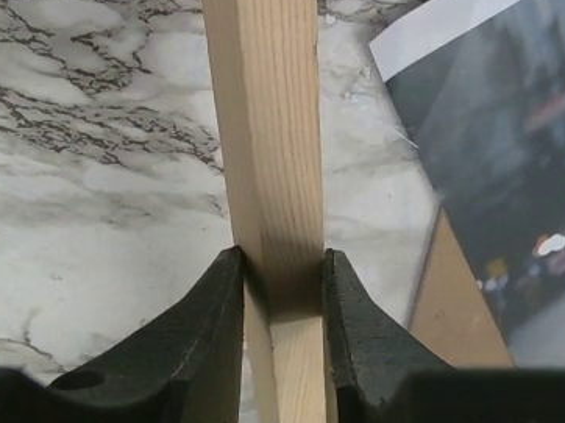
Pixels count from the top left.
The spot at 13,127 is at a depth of 7.1 inches.
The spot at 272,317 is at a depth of 5.6 inches.
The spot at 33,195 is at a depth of 7.7 inches.
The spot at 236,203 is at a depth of 5.6 inches.
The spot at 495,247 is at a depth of 10.4 inches.
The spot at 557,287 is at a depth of 11.6 inches.
